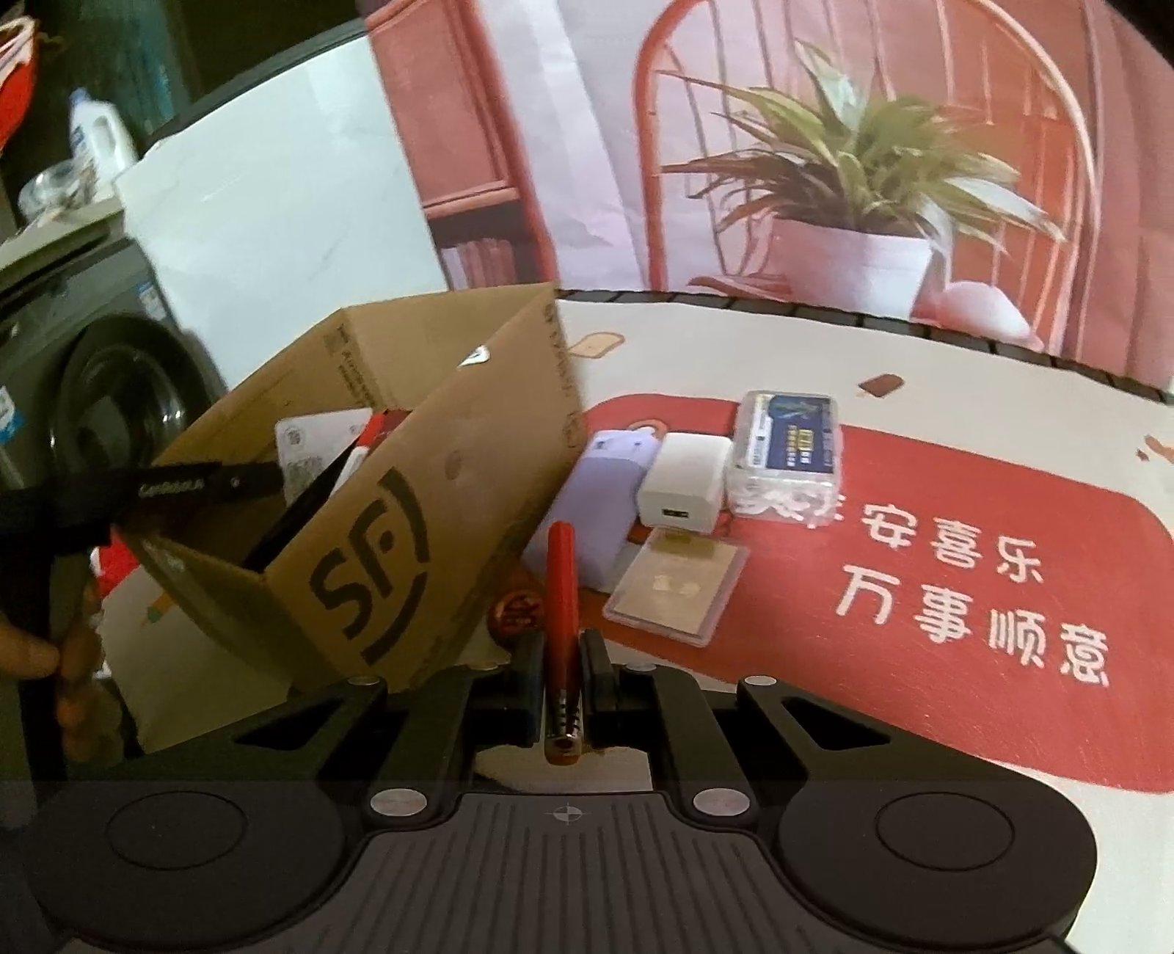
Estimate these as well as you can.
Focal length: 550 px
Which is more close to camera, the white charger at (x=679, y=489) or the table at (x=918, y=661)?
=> That's the table.
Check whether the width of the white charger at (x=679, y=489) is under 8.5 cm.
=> Yes
